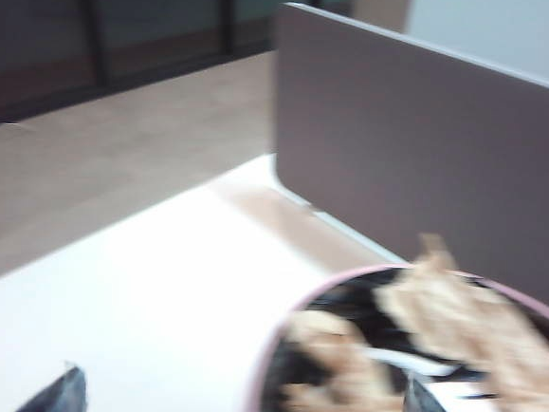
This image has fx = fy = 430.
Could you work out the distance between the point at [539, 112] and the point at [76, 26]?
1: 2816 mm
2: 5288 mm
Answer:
1
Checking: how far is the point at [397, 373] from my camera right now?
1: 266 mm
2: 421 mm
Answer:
1
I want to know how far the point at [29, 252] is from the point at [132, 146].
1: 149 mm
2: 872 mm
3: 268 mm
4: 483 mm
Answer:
2
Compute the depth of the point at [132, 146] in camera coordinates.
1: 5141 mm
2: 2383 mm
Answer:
2
